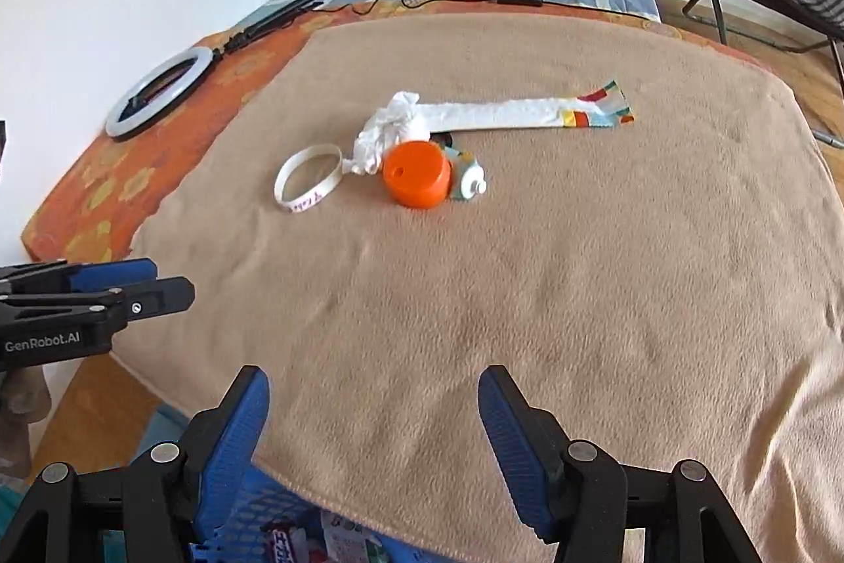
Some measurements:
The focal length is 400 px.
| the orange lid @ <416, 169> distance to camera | 26.2 cm |
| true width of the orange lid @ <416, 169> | 4.7 cm |
